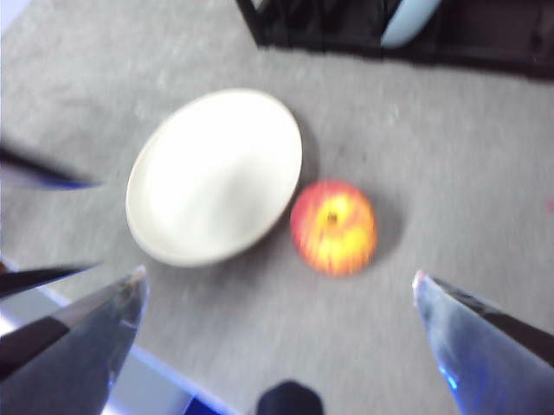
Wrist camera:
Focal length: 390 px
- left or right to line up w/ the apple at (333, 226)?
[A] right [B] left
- [A]
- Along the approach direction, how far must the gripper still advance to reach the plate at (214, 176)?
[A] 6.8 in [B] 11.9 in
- [B]
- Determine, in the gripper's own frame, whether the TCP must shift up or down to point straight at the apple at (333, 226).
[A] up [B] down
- [B]
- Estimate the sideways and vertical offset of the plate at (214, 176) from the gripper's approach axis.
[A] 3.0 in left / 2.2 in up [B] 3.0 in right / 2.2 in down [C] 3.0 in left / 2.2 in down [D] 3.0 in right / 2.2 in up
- [C]
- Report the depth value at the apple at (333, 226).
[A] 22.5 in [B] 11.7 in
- [B]
